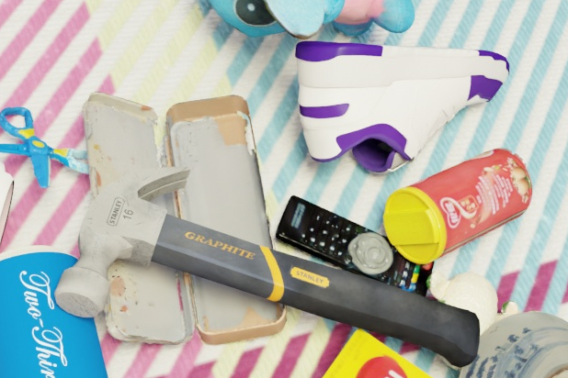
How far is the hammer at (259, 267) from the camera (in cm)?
63.4
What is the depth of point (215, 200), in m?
0.651
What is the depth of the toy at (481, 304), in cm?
70.6
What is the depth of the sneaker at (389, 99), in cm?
75.3
